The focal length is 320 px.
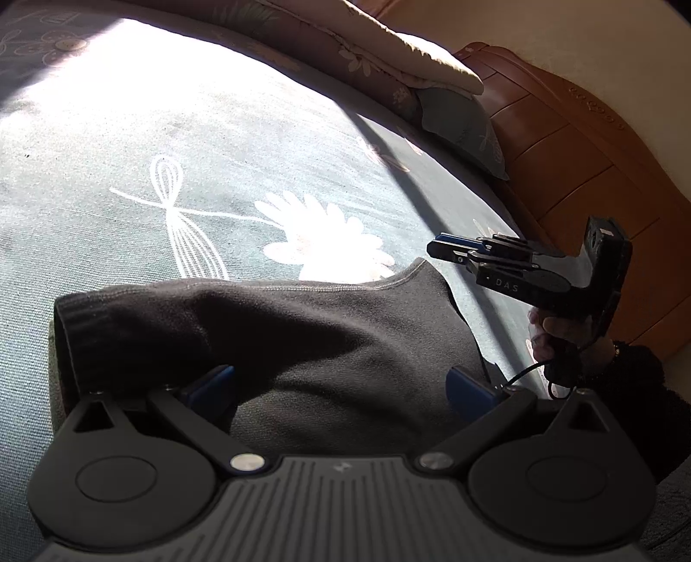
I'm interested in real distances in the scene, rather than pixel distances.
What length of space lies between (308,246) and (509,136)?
1.214 m

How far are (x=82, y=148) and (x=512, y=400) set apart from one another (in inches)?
11.73

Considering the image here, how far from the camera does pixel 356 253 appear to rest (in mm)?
298

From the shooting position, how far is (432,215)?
486mm

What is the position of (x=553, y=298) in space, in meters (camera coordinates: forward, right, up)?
(0.243, 0.189, -0.004)

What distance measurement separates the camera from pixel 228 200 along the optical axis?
0.772ft

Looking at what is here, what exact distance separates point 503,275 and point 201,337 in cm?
24.5

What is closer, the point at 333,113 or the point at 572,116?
the point at 333,113

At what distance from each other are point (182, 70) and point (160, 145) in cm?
21.2

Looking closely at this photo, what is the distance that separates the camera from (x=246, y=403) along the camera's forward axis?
0.141 metres

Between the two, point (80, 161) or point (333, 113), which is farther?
point (333, 113)

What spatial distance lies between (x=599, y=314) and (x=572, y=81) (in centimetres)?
142.6

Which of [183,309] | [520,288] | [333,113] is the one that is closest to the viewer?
[183,309]

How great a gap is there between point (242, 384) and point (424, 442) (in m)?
0.118

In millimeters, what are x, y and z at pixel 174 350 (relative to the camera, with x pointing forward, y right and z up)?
(119, -69, -23)

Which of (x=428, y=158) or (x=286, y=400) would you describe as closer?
(x=286, y=400)

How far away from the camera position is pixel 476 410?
106 millimetres

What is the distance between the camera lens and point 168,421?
0.074 m

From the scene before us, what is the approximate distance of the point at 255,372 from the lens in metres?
0.149

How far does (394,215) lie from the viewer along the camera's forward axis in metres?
0.405

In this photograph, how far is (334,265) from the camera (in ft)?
0.879

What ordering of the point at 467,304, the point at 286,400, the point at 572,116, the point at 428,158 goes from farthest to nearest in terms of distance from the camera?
the point at 572,116 → the point at 428,158 → the point at 467,304 → the point at 286,400

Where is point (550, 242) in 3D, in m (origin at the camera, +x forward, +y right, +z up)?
(0.888, 0.685, 0.169)
